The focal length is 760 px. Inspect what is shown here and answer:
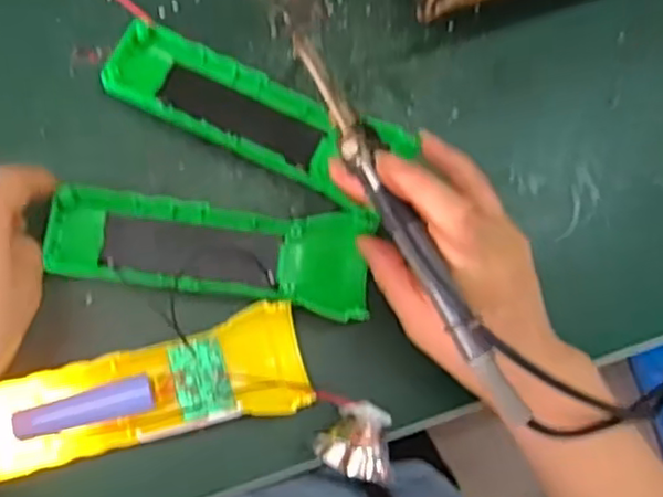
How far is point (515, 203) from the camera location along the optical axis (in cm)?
43.4

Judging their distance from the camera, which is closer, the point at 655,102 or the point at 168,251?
the point at 168,251

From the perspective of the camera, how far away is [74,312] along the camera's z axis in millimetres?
377

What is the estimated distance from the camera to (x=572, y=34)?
457 mm

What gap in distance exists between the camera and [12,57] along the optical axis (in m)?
0.393

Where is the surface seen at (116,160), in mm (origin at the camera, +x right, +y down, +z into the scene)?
(-113, -46, 394)

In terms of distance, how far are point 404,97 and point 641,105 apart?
141mm

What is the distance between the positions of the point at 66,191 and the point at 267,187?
105 mm

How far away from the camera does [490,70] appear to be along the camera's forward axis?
1.464 feet

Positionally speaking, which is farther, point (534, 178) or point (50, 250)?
point (534, 178)

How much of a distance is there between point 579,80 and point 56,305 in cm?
31.9

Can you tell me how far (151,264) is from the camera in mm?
383

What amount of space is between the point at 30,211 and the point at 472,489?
14.33 inches

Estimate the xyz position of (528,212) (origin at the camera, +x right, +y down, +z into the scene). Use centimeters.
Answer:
(10.9, -2.0, 43.4)

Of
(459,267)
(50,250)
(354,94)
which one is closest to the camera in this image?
(459,267)

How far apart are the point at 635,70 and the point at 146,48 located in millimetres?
282

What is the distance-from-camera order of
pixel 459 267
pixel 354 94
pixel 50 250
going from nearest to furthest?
1. pixel 459 267
2. pixel 50 250
3. pixel 354 94

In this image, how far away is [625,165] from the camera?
45.4 cm

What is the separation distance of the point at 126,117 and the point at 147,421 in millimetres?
159

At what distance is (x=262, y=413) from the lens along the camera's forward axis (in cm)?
35.9

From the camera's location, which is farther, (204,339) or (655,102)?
(655,102)

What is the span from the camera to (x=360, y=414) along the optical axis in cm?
37.2

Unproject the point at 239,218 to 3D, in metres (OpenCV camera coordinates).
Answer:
(-0.047, -0.016, 0.386)
